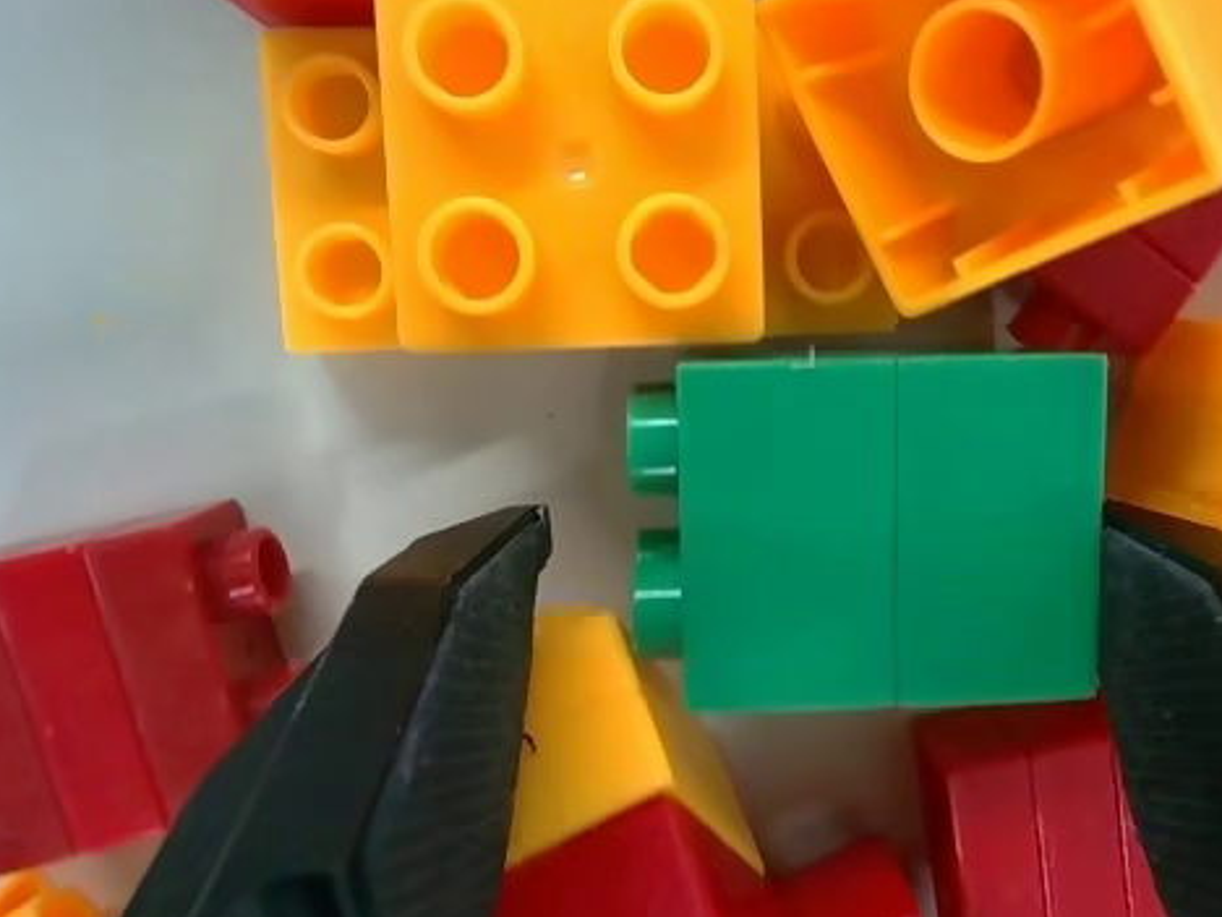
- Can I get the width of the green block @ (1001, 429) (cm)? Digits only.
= 1.8
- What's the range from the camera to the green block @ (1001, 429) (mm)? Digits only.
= 93
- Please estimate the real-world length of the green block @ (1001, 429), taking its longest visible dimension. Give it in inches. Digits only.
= 1.2
